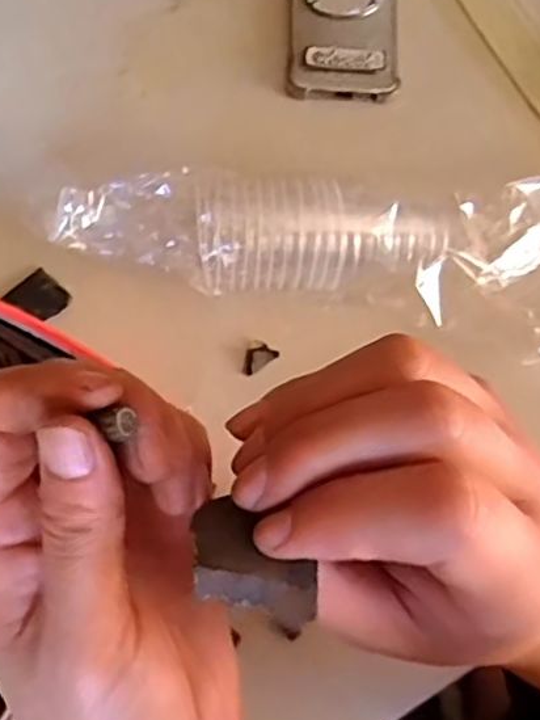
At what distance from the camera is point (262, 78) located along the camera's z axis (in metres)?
0.51

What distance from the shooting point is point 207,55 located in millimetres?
512

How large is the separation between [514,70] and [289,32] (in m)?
0.16

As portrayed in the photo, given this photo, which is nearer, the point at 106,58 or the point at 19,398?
the point at 19,398

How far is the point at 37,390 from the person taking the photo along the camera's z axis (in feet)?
0.64

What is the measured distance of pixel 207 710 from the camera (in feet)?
0.75

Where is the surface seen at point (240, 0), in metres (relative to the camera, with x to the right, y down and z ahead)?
(-0.020, -0.252, 0.527)

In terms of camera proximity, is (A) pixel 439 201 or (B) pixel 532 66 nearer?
(A) pixel 439 201

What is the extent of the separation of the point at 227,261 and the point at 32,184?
0.497 feet

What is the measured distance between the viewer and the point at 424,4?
1.757 feet

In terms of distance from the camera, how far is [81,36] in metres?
0.52

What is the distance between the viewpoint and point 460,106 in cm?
51.7

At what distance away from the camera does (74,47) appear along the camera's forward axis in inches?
20.16

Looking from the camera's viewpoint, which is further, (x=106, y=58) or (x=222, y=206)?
(x=106, y=58)

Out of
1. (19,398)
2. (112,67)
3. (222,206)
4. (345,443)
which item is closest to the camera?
(345,443)

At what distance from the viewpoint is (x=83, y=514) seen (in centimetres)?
19.0

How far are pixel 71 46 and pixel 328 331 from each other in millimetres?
264

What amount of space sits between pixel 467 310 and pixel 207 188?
0.17m

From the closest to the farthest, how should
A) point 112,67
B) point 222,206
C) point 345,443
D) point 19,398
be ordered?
point 345,443 < point 19,398 < point 222,206 < point 112,67

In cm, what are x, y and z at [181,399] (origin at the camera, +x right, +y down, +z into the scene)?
(-5.3, 2.3, 46.2)

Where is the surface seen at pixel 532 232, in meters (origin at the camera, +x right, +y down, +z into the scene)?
(0.163, -0.080, 0.489)
